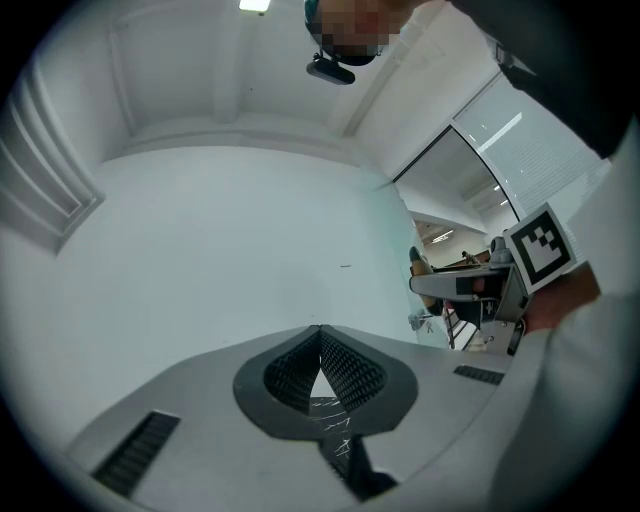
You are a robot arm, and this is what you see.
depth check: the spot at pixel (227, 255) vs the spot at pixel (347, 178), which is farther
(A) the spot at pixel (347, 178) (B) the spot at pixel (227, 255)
A
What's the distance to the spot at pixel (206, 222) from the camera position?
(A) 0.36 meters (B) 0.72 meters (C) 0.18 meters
B
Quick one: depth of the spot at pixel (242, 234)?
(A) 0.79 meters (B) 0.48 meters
A
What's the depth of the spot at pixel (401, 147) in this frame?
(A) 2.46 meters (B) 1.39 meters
B
